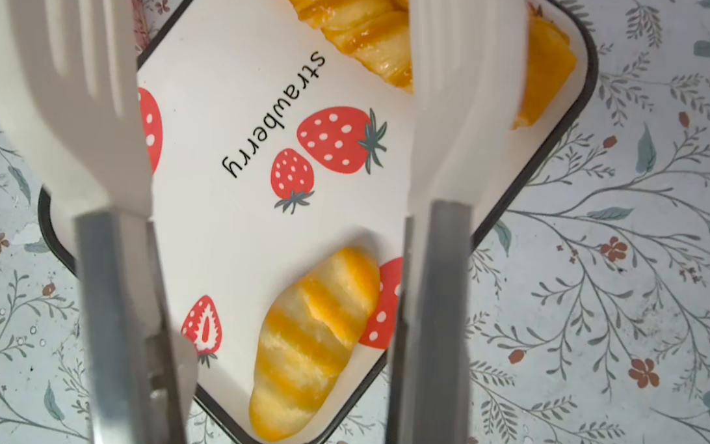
Question: What is the distance between the camera and the point at (320,189)?
Answer: Measured from the camera, the point at (320,189) is 0.317 m away.

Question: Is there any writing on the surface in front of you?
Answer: Yes, there is a word printed on it.

Question: hey which is further back, the point at (465,340) or the striped roll at pixel (309,336)
Answer: Between the point at (465,340) and the striped roll at pixel (309,336), the object deeper in the scene is the striped roll at pixel (309,336).

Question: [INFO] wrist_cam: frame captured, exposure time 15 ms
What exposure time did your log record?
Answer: 15 ms

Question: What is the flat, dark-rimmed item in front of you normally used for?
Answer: Holding or serving food

Question: From the camera's point of view, is the tray at pixel (241,118) or the point at (121,2) farther away?
Answer: Between the point at (121,2) and the tray at pixel (241,118), the more distant from the lens is the tray at pixel (241,118).

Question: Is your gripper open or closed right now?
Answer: Open

